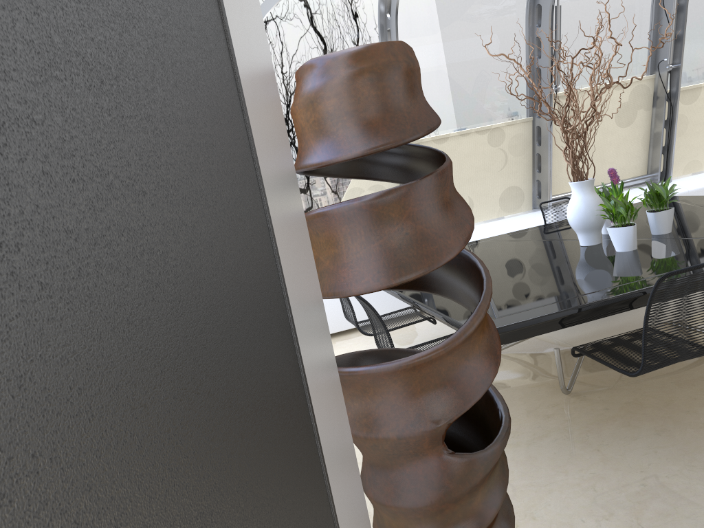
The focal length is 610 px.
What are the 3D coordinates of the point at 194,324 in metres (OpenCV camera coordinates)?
(-0.08, 0.03, 0.31)

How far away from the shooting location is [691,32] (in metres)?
6.59

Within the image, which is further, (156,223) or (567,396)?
(567,396)

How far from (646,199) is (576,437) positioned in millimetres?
1749

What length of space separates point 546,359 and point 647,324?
1812 millimetres

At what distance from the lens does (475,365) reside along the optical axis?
4.89 feet

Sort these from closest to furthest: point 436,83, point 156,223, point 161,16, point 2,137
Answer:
point 2,137 → point 156,223 → point 161,16 → point 436,83

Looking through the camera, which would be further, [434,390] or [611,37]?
[611,37]

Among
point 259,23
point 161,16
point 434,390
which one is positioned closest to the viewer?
point 161,16

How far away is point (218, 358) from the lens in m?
0.33

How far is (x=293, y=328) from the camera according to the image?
558 millimetres

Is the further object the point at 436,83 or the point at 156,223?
the point at 436,83

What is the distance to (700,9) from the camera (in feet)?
21.4

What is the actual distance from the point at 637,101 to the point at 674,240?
3.59 meters

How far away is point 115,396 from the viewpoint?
0.70 ft

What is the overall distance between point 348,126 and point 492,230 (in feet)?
16.8

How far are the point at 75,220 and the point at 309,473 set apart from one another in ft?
1.20

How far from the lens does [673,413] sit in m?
3.17

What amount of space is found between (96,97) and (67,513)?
0.51 ft

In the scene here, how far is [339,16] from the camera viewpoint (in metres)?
5.51

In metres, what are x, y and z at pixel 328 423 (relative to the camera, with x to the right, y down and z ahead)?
(-0.03, 0.21, 0.82)

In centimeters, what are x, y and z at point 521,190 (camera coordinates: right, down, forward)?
(186, -81, 670)

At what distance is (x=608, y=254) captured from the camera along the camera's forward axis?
368cm
